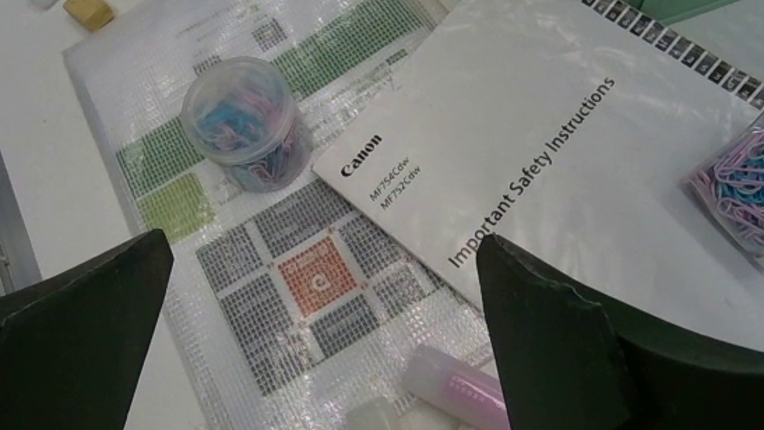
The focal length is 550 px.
**If you guide a person sharing the camera's view toward the small round container at pixel x=240, y=116 by clock directions, with 12 straight ahead, is it closer to 3 o'clock or 9 o'clock?**
9 o'clock

**To keep a napkin apart from the small round container at pixel x=240, y=116, which side of the photo, right or left, should it be placed on?**
Right

